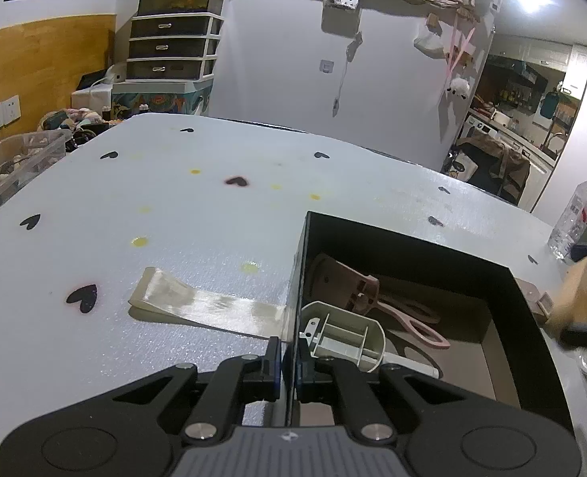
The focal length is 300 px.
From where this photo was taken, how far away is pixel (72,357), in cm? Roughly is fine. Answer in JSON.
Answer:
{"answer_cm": 15}
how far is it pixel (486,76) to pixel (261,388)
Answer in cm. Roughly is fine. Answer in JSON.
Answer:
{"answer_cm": 390}
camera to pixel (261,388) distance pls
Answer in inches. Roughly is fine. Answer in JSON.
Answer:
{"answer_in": 3}
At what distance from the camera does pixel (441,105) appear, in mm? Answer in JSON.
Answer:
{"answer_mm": 1125}
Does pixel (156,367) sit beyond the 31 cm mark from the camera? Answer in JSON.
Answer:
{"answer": false}
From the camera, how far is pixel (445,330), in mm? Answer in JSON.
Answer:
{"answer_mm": 233}
